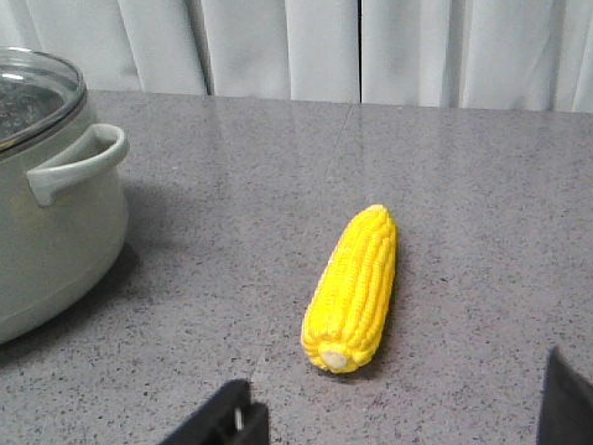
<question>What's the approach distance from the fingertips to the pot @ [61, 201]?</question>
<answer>That'd be 27.5 cm.</answer>
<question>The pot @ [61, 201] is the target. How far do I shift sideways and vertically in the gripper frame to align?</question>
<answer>To center the pot @ [61, 201] on the tool axis, the gripper moves 21.2 cm to the left and 3.5 cm down.</answer>
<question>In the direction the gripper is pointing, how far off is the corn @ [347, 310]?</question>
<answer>24.8 cm more.</answer>
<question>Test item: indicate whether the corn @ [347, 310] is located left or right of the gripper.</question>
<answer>Left.</answer>
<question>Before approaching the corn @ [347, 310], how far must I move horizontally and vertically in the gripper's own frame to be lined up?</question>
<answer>Shift 3.1 cm to the left and 9.8 cm down.</answer>
